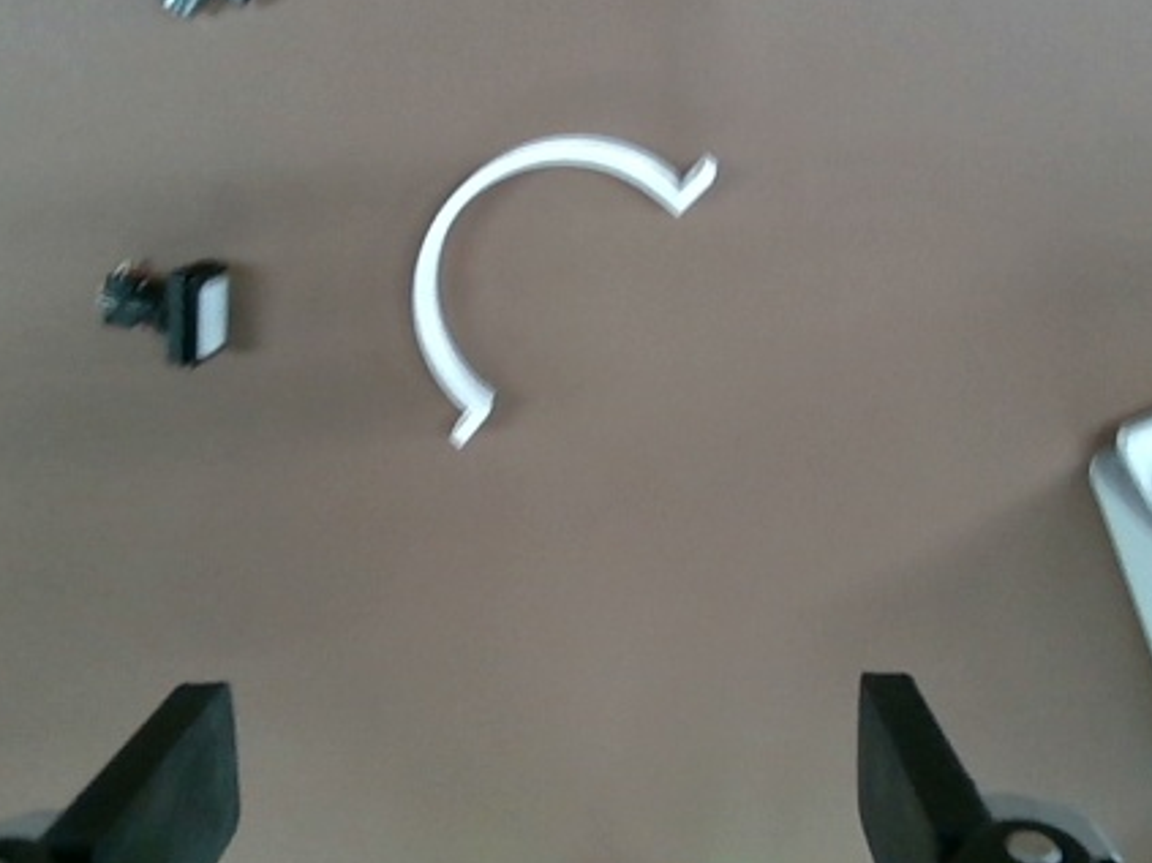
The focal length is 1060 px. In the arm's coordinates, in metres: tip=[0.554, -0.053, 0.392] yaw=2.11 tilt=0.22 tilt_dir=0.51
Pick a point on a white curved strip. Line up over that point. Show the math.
White curved strip: at (619, 159)
Spot straight below the gripper: (601, 186)
Offset right in the image ≈ 0.009 m
Offset up in the image ≈ 0.015 m
Image right, in the arm's axes = (cos(yaw), sin(yaw)) = (cos(2.11), sin(2.11)) = (-0.513, 0.858)
Image up, in the arm's axes = (-sin(yaw), cos(yaw)) = (-0.858, -0.513)
Move = offset right × image right + offset up × image up = 0.009 × (-0.513, 0.858) + 0.015 × (-0.858, -0.513) = (-0.017, 0.000) m
Target = tip + move = (0.554, -0.053) + (-0.017, 0.000) = (0.537, -0.053) m
Distance to move = √((-0.017)² + 0.000²) = 0.017 m
Lined up already (within 0.02 m)? 0.017 < 0.02, so yes
